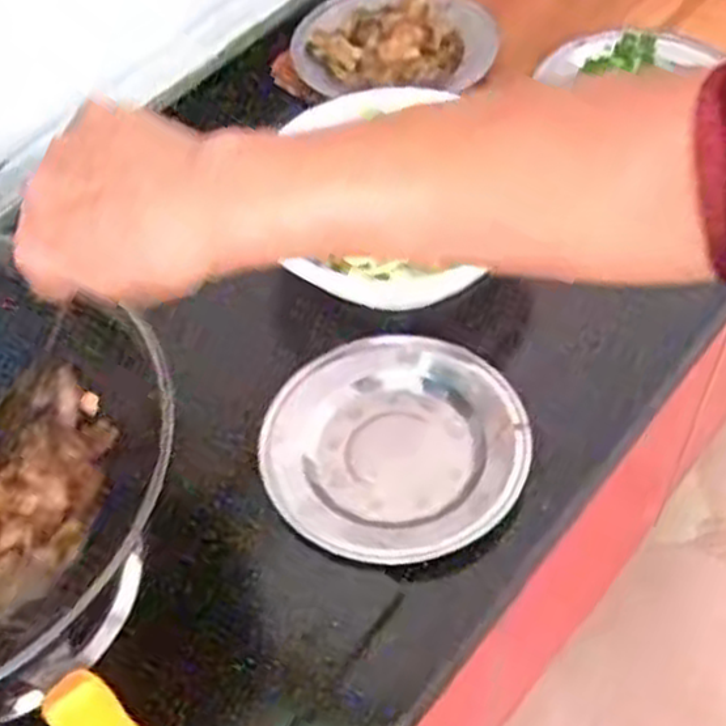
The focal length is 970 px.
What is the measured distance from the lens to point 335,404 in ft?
2.622

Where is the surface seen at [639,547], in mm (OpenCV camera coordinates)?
(460, 307, 1589)

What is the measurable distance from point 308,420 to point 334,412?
22 millimetres

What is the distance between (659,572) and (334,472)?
0.993 m

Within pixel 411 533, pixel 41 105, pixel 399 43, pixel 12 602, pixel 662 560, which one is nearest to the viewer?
pixel 12 602

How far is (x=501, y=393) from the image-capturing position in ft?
2.572

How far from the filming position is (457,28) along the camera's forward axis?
110.5 cm

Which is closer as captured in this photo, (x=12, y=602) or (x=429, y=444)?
(x=12, y=602)

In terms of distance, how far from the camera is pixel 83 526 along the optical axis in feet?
2.137

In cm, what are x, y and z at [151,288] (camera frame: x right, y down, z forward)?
(-8.9, -3.1, 41.8)

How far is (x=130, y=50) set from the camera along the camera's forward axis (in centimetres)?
213.9

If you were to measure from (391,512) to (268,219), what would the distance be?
1.294ft

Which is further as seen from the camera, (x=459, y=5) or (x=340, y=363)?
(x=459, y=5)

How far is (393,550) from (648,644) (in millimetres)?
1018

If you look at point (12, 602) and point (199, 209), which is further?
point (12, 602)

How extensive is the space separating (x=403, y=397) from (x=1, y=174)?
43.5 cm

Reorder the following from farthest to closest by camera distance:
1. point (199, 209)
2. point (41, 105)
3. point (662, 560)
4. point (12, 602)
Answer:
point (41, 105) > point (662, 560) > point (12, 602) > point (199, 209)

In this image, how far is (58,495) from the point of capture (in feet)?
2.136

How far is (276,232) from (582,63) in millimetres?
740

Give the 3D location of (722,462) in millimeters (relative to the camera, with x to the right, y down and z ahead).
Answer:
(588, 162, 1567)

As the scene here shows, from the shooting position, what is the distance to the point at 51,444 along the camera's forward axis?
0.673 meters

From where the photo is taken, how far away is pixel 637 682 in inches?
60.74

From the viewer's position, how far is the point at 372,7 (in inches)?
44.11
